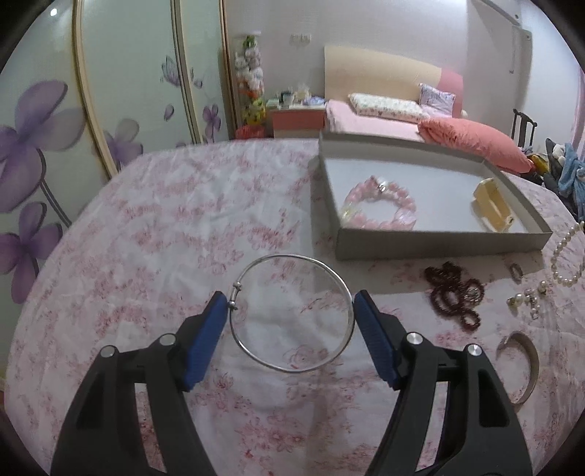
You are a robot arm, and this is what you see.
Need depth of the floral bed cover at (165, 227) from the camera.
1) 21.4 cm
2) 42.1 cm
1
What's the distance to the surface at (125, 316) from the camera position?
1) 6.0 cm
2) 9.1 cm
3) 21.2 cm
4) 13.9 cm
4
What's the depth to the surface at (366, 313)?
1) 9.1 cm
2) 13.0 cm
1
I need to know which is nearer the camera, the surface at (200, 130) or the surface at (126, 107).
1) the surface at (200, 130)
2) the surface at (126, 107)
2
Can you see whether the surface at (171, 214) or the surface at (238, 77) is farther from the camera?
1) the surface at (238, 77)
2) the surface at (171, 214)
1
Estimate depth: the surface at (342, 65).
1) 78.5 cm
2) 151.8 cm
2
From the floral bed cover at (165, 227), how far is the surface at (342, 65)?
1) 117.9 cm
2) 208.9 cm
2
